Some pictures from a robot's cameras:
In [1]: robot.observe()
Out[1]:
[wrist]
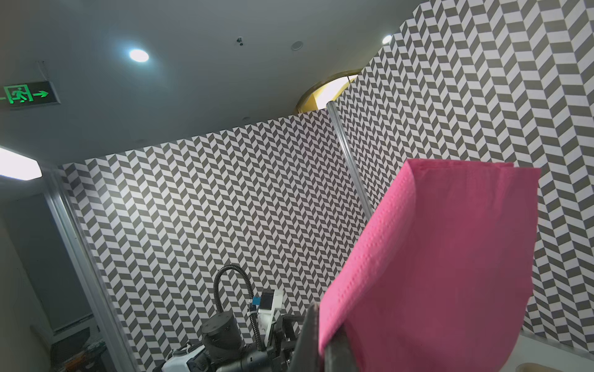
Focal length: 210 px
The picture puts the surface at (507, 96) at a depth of 48.9 cm.
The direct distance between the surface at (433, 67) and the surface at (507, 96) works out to 20.2 cm.
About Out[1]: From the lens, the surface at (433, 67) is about 60.4 cm away.
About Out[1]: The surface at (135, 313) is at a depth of 72.8 cm.
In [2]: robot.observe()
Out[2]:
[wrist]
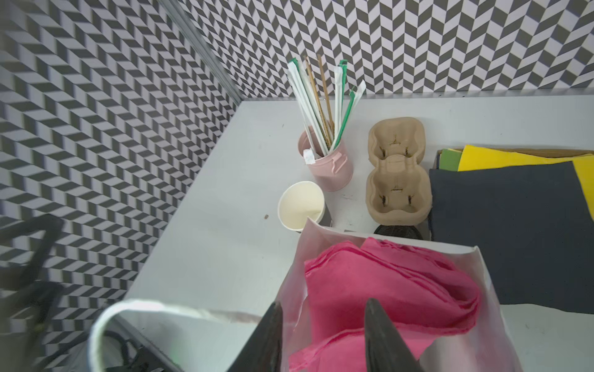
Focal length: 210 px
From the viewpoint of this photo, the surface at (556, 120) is 38.3 cm away.
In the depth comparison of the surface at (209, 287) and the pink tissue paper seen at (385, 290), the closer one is the pink tissue paper seen at (385, 290).
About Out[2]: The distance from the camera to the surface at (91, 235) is 50.4 cm.
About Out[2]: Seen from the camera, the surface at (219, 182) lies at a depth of 63.2 cm.
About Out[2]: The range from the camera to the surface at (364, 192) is 45.0 cm.
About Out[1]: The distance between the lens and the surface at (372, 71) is 77.5 cm.
